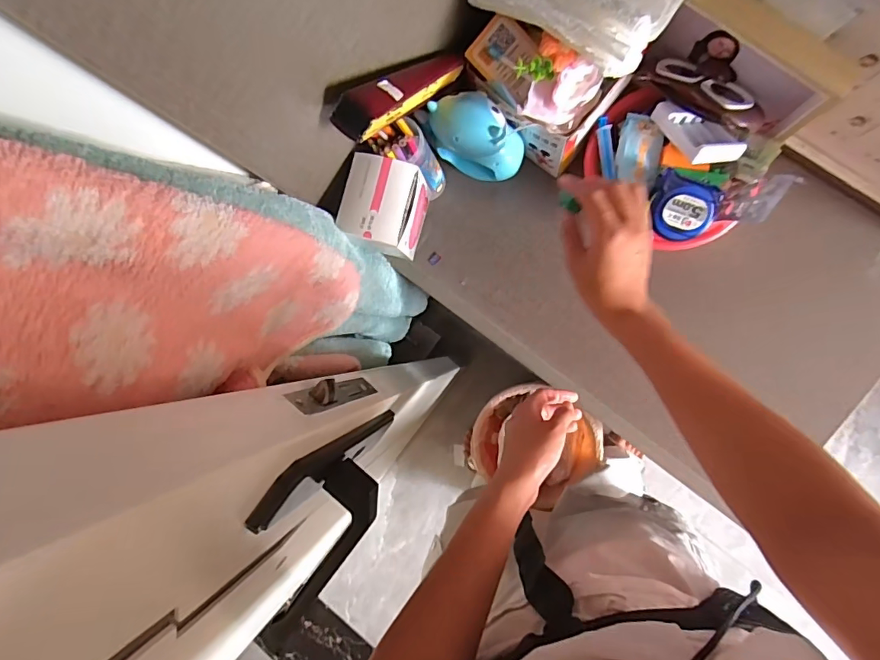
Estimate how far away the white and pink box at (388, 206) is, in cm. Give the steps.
Edge pixels: (410, 163), (384, 253)
Actual span ≈ 9.5 cm
Span in the image = √((410 − 384)² + (253 − 163)²) = 94 px
Focal length ≈ 480 px
Distance = focal length × actual span / span in the image = 480 × 9.5 / 94 = 48.5 cm
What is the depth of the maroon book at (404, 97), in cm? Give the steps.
Edge pixels: (339, 131), (459, 56)
Actual span ≈ 12.9 cm
Span in the image = √((459 − 339)² + (131 − 56)²) = 142 px
Distance = focal length × actual span / span in the image = 480 × 12.9 / 142 = 43.6 cm
